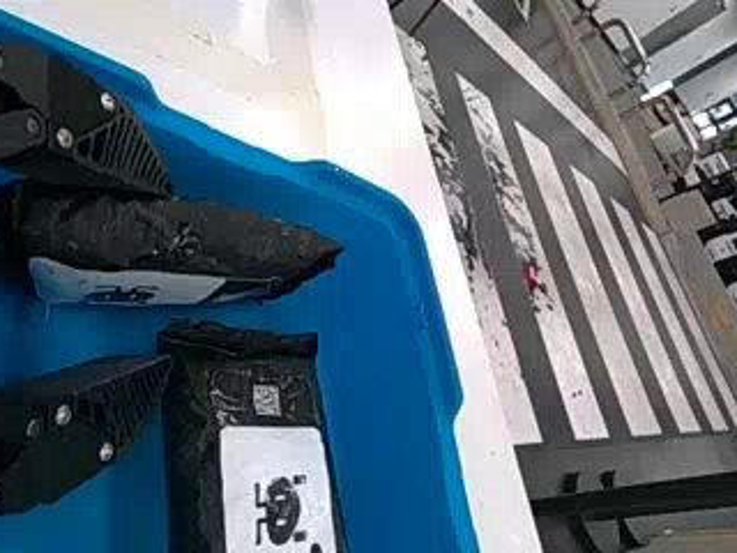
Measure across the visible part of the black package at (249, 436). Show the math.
Real span ≈ 6.9 cm
Edges: (168, 442), (325, 432)
Apparent span = √((325 - 168)² + (442 - 432)²) = 157 px
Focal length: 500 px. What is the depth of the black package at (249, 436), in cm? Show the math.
Distance from the camera = focal length × real span / apparent span = 500 × 6.9 / 157 = 22.0 cm
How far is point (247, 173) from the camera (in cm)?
23.0
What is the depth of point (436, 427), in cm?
24.0
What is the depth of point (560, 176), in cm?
385.9
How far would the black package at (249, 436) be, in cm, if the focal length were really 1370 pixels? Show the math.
Distance from the camera = focal length × real span / apparent span = 1370 × 6.9 / 157 = 60.2 cm
